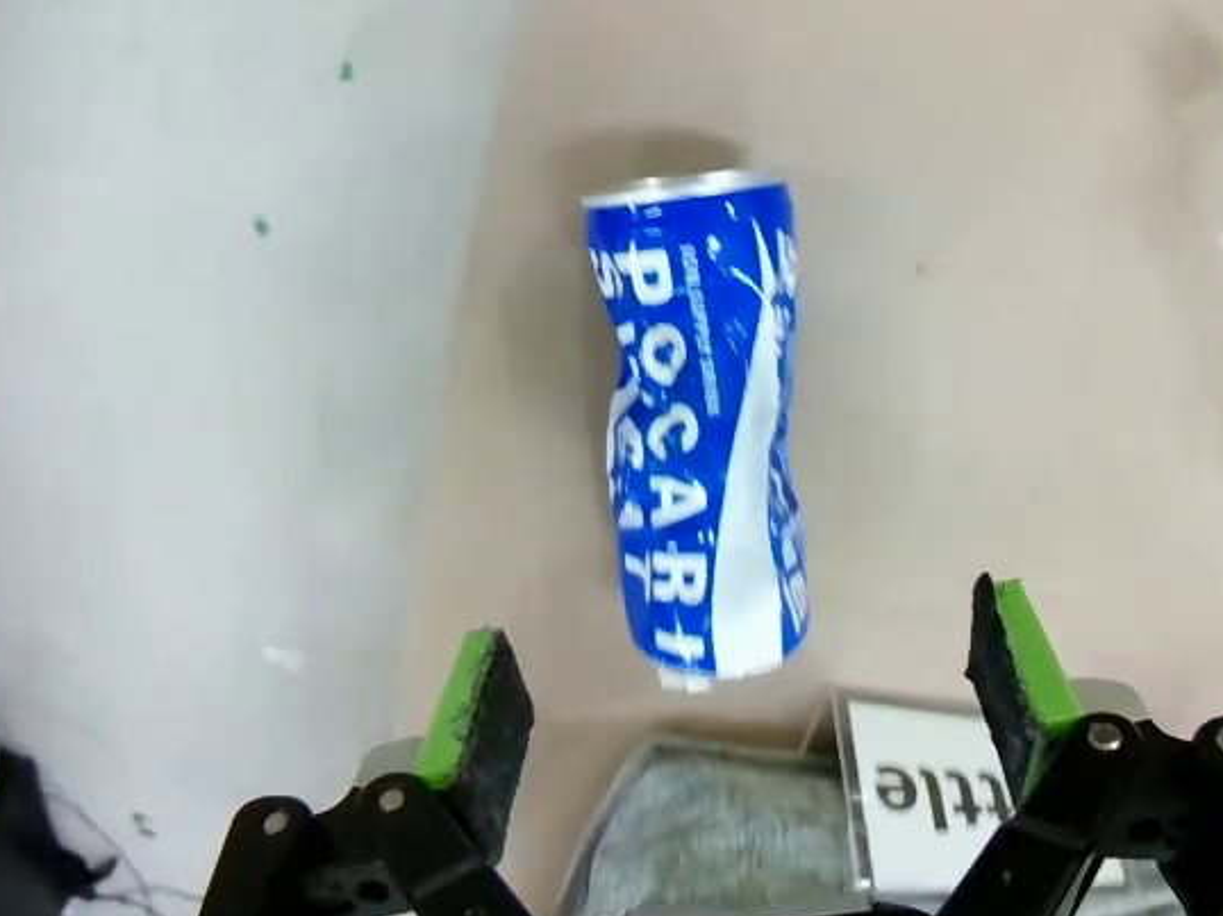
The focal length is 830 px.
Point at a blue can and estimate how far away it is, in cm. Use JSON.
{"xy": [699, 430], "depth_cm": 19.7}
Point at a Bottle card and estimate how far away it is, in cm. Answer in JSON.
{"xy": [908, 767], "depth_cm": 26.7}
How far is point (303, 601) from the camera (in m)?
1.195
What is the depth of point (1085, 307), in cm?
25.2
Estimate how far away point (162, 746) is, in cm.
125.9
